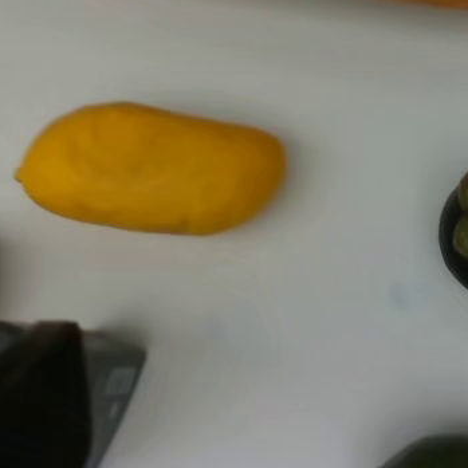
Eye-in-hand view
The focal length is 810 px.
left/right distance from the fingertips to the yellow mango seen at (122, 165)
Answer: left: 0.097m
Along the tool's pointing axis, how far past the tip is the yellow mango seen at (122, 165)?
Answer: approximately 0.248m
